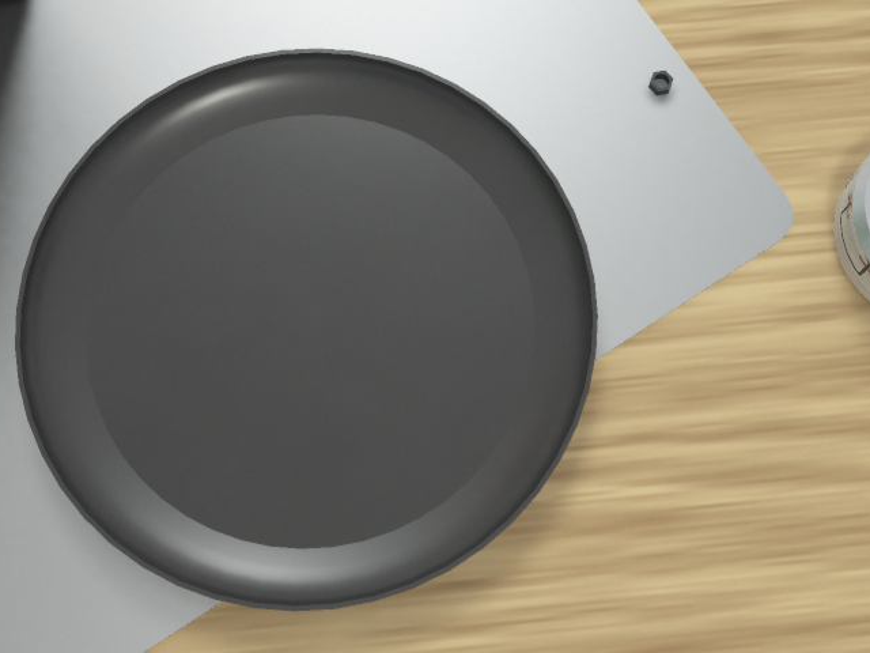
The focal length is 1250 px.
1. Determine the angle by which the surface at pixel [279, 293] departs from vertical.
90 degrees.
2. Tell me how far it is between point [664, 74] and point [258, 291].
20.9 centimeters.
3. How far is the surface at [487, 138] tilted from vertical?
62 degrees.
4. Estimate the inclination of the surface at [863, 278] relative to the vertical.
0 degrees.
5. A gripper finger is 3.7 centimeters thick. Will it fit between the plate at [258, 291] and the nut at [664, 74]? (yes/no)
Yes.
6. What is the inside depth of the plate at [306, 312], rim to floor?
1.4 centimeters.
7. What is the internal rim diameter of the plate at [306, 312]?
24.1 centimeters.
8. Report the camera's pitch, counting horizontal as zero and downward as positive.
75 degrees.
